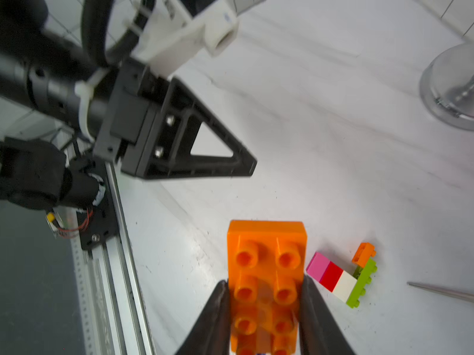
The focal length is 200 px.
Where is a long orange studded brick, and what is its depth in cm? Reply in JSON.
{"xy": [266, 245], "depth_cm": 7.6}
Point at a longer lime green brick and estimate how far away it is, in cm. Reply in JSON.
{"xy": [370, 268], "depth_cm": 27.1}
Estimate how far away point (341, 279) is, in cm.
27.0
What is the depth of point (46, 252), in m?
0.383
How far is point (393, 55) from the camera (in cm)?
40.5
